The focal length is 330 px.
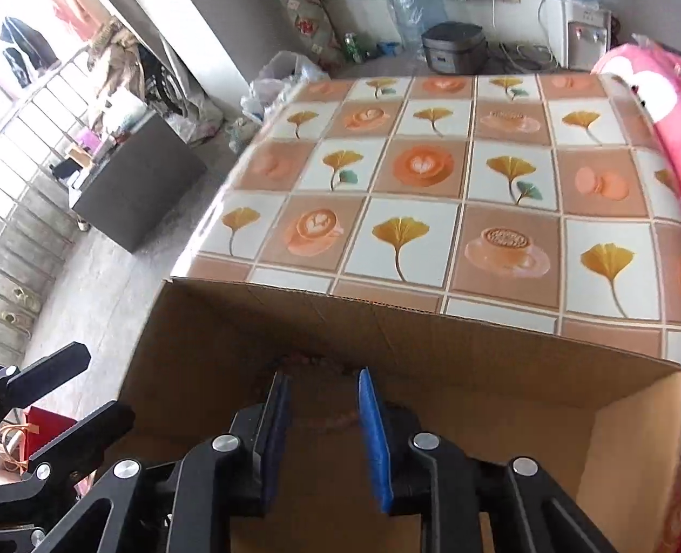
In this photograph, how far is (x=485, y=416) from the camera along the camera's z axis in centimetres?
19.3

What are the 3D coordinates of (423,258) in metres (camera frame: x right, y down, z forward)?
(0.071, -0.016, 0.278)

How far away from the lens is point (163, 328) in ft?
0.64

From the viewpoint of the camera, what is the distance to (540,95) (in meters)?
0.33

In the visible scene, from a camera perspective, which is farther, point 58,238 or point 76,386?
point 58,238

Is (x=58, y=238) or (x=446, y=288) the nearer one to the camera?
(x=446, y=288)

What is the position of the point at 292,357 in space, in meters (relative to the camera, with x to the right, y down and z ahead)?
(-0.038, 0.065, 0.260)

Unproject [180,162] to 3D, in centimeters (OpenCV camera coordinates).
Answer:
(-71.9, -53.3, 133.2)

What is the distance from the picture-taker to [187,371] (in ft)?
0.71

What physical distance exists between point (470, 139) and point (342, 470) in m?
0.35

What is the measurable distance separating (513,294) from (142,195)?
1.50m

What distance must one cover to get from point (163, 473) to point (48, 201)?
103.83 inches

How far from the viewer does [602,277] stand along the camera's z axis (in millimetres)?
207

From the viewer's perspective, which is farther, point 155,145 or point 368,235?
point 155,145

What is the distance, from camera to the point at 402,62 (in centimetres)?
138.9

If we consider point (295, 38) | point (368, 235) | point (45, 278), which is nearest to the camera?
point (368, 235)

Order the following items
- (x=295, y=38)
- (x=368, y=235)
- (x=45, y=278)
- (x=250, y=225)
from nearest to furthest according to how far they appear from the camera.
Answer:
(x=368, y=235), (x=250, y=225), (x=295, y=38), (x=45, y=278)

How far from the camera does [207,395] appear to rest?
9.17 inches

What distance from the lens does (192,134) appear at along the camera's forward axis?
1.59 meters

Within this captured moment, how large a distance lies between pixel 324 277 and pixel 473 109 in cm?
28.7

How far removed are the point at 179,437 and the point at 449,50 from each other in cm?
146.2

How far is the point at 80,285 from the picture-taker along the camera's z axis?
59.10 inches

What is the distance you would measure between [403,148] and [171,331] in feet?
0.99
